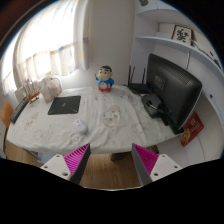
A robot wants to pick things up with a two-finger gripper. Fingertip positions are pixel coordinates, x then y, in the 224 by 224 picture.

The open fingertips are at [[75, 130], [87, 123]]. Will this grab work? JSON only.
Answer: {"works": true}

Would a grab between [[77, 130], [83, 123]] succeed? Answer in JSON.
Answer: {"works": false, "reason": "too_narrow"}

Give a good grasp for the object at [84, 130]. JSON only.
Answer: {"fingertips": [[74, 129], [87, 122]]}

